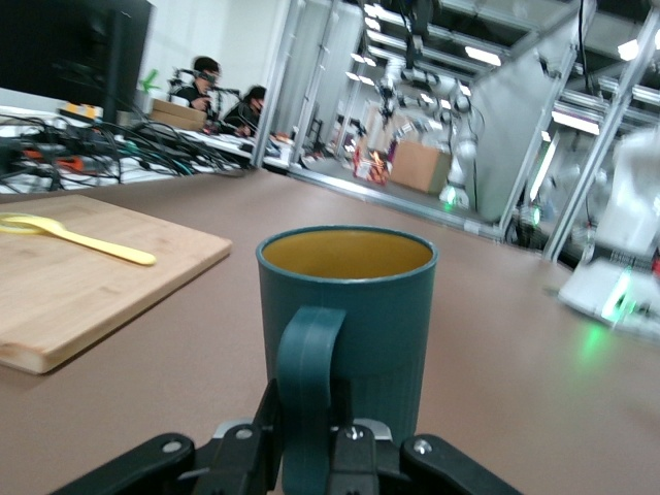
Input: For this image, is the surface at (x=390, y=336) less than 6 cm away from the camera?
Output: Nope.
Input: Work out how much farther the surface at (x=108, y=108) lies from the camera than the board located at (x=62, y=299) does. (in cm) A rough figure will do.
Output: I'd say 68 cm.
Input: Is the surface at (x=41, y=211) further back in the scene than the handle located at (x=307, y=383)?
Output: Yep.
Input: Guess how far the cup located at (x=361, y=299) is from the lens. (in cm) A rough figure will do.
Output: Around 14 cm.
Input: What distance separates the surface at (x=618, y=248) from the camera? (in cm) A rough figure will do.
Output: I'd estimate 79 cm.
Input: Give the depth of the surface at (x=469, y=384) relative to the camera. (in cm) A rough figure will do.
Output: Around 40 cm.
